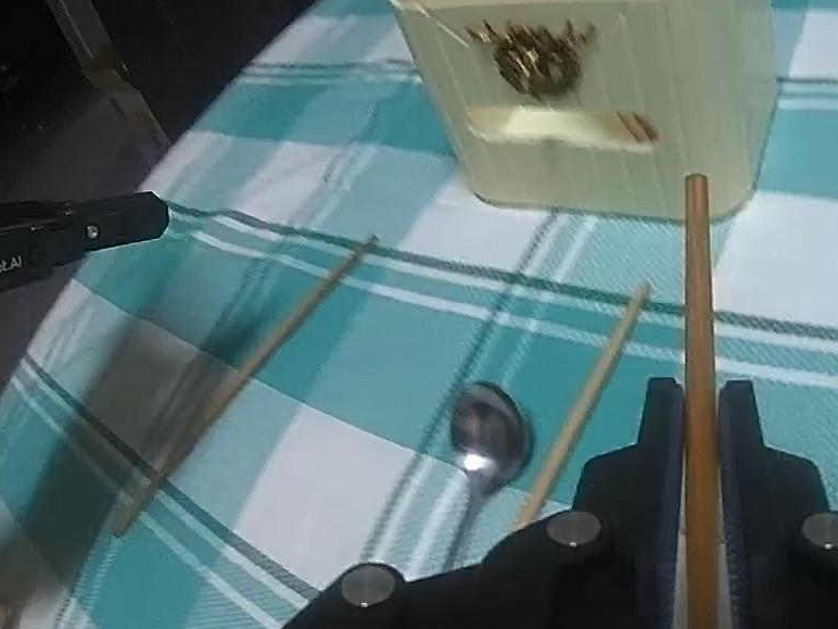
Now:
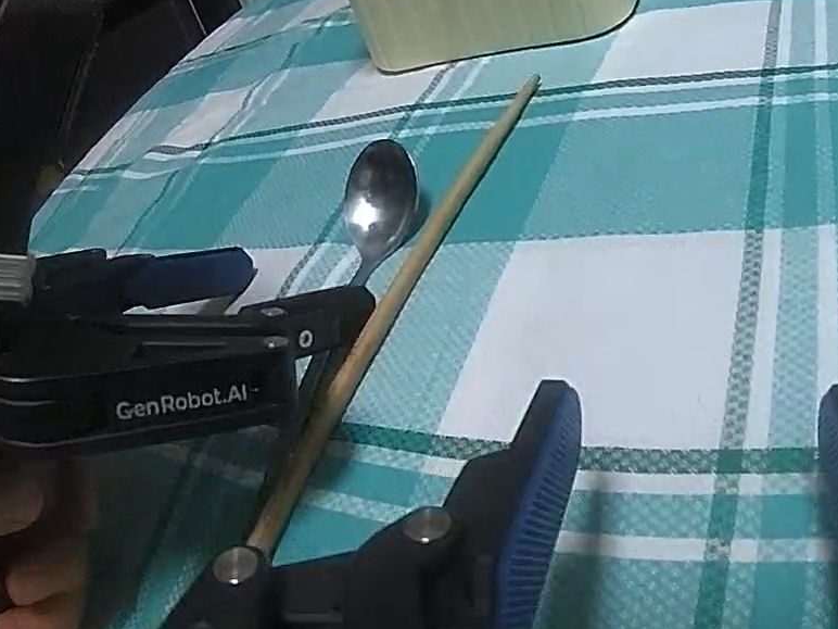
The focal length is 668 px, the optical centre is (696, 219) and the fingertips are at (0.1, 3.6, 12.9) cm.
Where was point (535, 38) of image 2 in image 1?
[646, 211]
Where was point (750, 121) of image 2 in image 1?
out of view
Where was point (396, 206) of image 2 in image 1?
[505, 457]
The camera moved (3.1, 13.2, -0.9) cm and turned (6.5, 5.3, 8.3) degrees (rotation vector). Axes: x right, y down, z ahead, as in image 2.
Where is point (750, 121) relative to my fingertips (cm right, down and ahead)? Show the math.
In image 1: out of view, so can't triangulate
Depth by eye ≈ 24.9 cm
Right of the camera = (x - centre x) × depth / focal length = (750 - 696) × 24.9 / 668 = 2.0 cm
Down from the camera = (y - centre y) × depth / focal length = (121 - 219) × 24.9 / 668 = -3.7 cm
From the fingertips = (right, down, depth) - fingertips = (2.0, -3.7, 24.9) - (0.1, 3.6, 12.9) = (1.9, -7.3, 12.0) cm
Between the fingers? no
